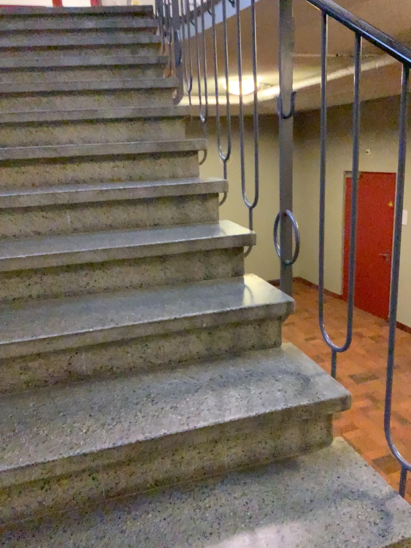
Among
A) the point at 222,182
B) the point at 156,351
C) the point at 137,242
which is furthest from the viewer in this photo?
the point at 222,182

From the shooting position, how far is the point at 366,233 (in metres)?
1.12

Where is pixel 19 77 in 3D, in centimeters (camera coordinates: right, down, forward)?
(-107, -110, 263)

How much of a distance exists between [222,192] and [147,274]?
54 centimetres

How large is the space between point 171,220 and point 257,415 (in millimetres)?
972

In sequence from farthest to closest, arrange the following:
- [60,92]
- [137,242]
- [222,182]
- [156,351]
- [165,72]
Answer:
[165,72]
[60,92]
[222,182]
[137,242]
[156,351]

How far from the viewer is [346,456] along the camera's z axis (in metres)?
1.20

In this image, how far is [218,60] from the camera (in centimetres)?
192

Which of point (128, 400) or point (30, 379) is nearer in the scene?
point (128, 400)

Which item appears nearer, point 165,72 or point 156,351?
point 156,351

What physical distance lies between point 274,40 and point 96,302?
3.39 feet

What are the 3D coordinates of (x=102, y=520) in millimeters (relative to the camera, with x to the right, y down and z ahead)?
(-229, 567, 1027)

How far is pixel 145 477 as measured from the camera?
1118 mm

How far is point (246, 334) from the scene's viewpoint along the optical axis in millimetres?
1425

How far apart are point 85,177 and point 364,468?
1566 millimetres

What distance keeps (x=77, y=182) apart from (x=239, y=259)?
33.2 inches

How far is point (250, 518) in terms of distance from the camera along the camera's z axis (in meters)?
1.01

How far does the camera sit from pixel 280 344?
1484mm

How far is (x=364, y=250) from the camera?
1.13m

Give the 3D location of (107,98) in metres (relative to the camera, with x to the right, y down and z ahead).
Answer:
(-0.54, -0.93, 2.51)

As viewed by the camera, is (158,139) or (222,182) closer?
(222,182)

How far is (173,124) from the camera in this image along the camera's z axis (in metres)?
2.34

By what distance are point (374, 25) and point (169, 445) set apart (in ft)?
9.11
